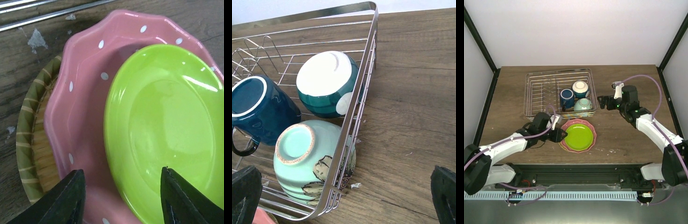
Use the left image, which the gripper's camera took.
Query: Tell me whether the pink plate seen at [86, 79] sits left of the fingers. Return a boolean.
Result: True
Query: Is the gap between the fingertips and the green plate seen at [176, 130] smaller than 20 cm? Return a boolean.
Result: True
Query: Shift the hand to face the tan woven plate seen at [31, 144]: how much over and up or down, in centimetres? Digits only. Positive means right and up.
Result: (-5.9, 0.4)
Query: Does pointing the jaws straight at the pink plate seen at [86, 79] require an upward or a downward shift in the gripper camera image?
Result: up
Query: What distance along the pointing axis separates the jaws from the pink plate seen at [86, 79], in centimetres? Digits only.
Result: 5.4
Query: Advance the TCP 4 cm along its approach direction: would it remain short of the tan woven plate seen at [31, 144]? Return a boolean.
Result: False
